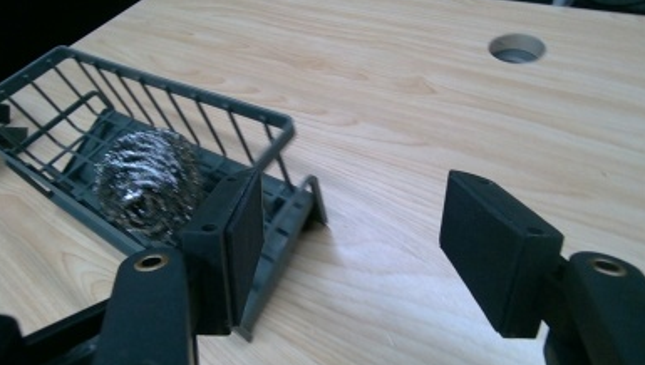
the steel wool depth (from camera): 18.3cm
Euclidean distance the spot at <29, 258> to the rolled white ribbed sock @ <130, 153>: no rolled white ribbed sock in view
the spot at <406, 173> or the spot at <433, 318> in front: the spot at <433, 318>
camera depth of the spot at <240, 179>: 9.3cm
